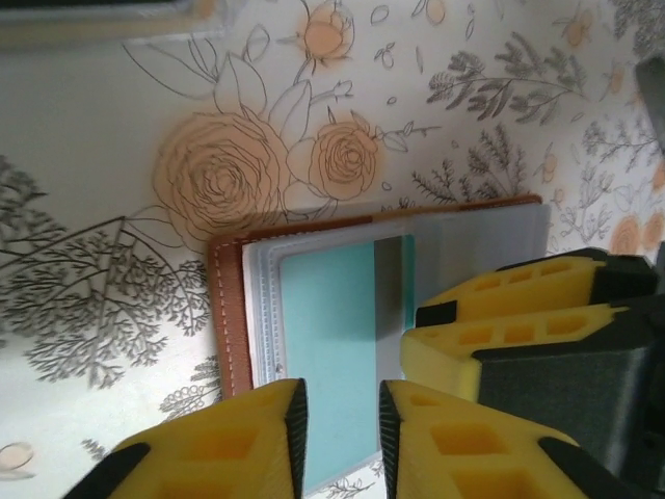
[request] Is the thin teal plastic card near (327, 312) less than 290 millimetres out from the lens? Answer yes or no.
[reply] Yes.
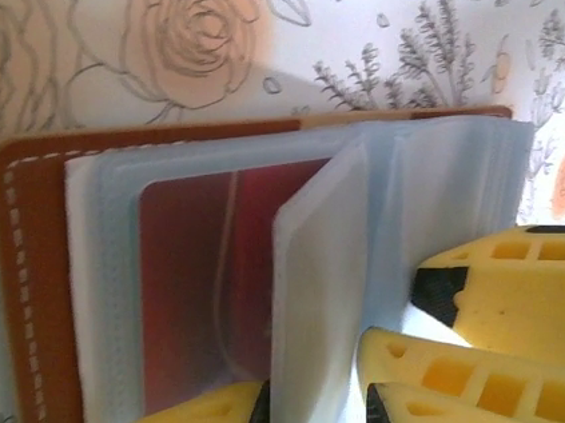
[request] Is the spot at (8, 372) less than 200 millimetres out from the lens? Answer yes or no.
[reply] Yes.
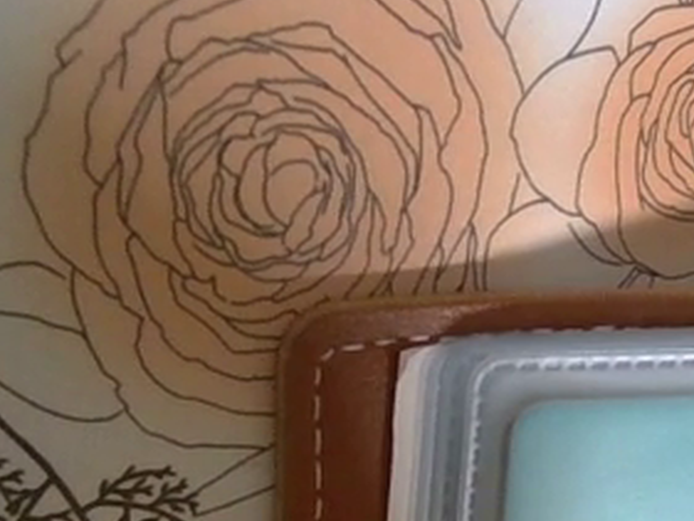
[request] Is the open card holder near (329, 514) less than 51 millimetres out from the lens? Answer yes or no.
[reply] No.
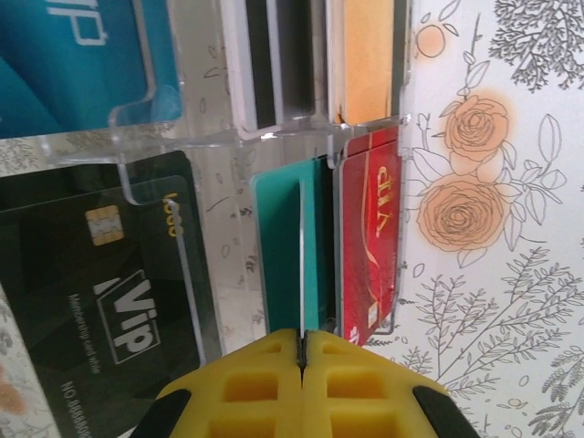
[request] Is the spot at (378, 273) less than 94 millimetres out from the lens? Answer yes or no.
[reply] No.
